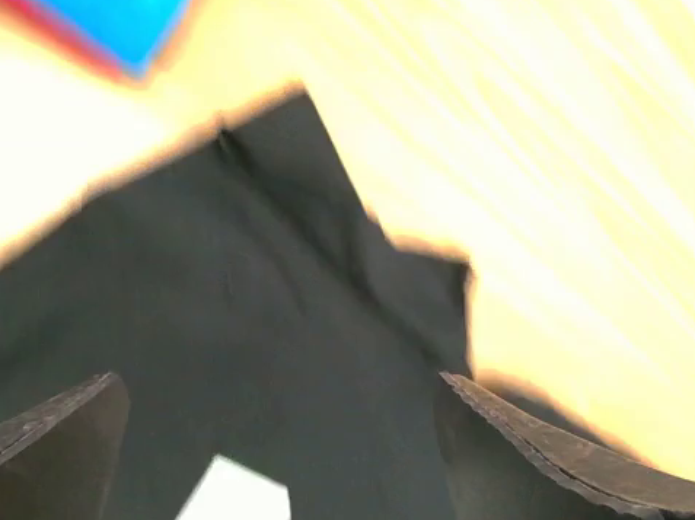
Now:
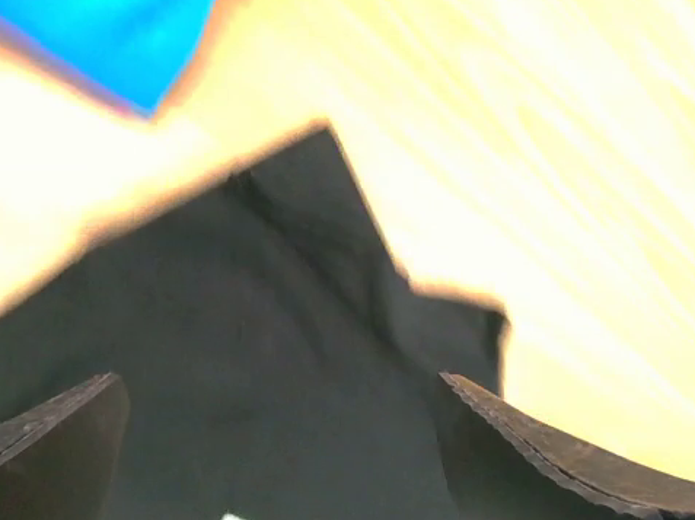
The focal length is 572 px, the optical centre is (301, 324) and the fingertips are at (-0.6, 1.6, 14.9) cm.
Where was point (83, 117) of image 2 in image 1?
[76, 80]
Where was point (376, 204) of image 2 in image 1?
[349, 164]
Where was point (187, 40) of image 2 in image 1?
[177, 0]
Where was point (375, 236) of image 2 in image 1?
[350, 194]
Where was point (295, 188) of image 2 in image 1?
[276, 148]
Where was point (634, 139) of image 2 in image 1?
[581, 109]
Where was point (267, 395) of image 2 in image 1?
[252, 340]
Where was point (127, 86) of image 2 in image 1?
[117, 42]
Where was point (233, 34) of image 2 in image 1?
[216, 6]
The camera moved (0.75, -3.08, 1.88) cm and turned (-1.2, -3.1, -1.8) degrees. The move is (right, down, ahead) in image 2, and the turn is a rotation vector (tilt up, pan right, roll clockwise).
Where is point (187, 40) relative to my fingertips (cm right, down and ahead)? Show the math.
Same point in image 1: (177, 0)
Lens distortion: small
With the camera's turn undone = (177, 0) rotated by (1.2, 3.1, 1.8) degrees = (218, -16)
Shift in y = -16 - 40 = -56 px
Pixels from centre = -16 - 324 = -340 px
Depth = (focal length × move down - pixels from centre × move ahead) / shift = (572 × (-3.08) - (-340) × 1.88) / (-56) = (-1761.76 - (-639.2)) / (-56) = -1122.56 / (-56) = 20.0 cm
Right of the camera = (x - centre x) × depth / focal length = (187 - 301) × 20.0 / 572 = -4.0 cm
Down from the camera = (y - centre y) × depth / focal length = (40 - 324) × 20.0 / 572 = -9.9 cm
From the fingertips = (right, down, depth) - fingertips = (-4.0, -9.9, 20.0) - (-0.6, 1.6, 14.9) = (-3.4, -11.5, 5.1) cm
If I closed now, would that point be between the fingertips? no
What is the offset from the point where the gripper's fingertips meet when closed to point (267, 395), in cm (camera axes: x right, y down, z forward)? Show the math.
Same point in image 1: (252, 340)
Lens distortion: small
With the camera's turn undone = (252, 340) rotated by (1.2, 3.1, 1.8) degrees = (283, 327)
Shift in y = 327 - 395 = -68 px
Pixels from centre = 327 - 324 = 3 px
Depth = (focal length × move down - pixels from centre × move ahead) / shift = (572 × (-3.08) - 3 × 1.88) / (-68) = (-1761.76 - 5.64) / (-68) = -1767.4 / (-68) = 26.0 cm
Right of the camera = (x - centre x) × depth / focal length = (267 - 301) × 26.0 / 572 = -1.5 cm
Down from the camera = (y - centre y) × depth / focal length = (395 - 324) × 26.0 / 572 = 3.2 cm
From the fingertips = (right, down, depth) - fingertips = (-1.5, 3.2, 26.0) - (-0.6, 1.6, 14.9) = (-0.9, 1.6, 11.1) cm
If I closed now, would that point be between the fingertips? no
